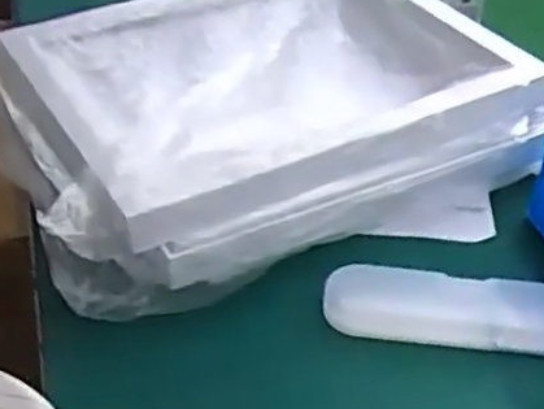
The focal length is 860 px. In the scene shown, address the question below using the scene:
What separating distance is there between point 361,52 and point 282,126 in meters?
0.160

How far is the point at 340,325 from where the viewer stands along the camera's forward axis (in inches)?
21.03

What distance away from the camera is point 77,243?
492 millimetres

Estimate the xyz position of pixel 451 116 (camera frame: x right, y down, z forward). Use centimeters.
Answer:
(11.8, -5.8, 56.5)

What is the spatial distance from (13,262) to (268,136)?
0.982ft

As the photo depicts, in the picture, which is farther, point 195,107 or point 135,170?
point 195,107

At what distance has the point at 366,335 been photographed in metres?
0.535

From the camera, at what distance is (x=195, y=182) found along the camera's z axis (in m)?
0.514

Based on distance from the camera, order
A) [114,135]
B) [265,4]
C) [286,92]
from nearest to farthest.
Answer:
[114,135] < [286,92] < [265,4]

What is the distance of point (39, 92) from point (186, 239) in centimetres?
19.2

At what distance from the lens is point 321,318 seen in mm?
538

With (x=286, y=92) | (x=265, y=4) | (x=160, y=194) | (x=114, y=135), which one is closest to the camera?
(x=160, y=194)

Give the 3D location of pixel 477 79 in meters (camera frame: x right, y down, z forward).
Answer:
(0.141, -0.086, 0.590)

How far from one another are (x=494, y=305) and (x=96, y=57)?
351 millimetres

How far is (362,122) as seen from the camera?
553mm

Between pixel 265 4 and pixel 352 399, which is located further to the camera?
pixel 265 4

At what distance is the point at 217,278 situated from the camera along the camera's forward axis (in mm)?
534

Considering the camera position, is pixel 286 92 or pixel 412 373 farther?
pixel 286 92

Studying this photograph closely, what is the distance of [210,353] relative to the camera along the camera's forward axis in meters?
0.555

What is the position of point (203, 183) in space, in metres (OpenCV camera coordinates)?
(-0.040, -0.012, 0.510)

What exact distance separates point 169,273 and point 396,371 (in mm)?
157

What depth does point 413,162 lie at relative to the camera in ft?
1.844

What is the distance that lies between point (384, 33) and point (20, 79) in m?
0.292
